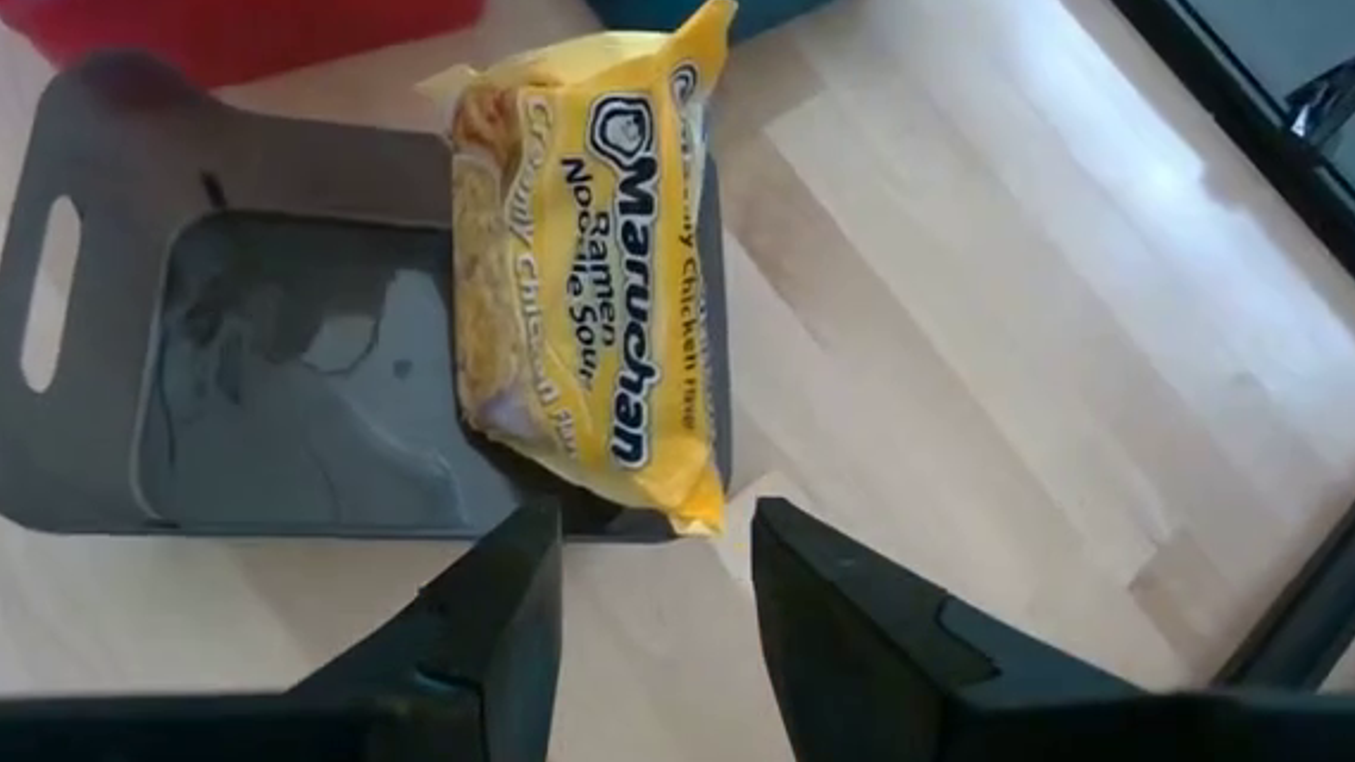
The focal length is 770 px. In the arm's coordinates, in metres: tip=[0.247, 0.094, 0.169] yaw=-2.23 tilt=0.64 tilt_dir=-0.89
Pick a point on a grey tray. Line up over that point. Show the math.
Grey tray: at (201, 329)
Spot straight below the gripper: (547, 575)
Error right in the picture ≈ -0.130 m
Error up in the picture ≈ 0.086 m
Picture right, in the arm's axes = (cos(yaw), sin(yaw)) = (cos(-2.23), sin(-2.23)) = (-0.612, -0.790)
Picture up, in the arm's axes = (-sin(yaw), cos(yaw)) = (0.790, -0.612)
Move = error right × picture right + error up × picture up = -0.130 × (-0.612, -0.790) + 0.086 × (0.790, -0.612) = (0.148, 0.050) m
Goal = tip + move = (0.247, 0.094) + (0.148, 0.050) = (0.395, 0.144) m
Length of the move = √(0.148² + 0.050²) = 0.156 m
Lined up already (within 0.02 m)? 0.156 ≥ 0.02, so no
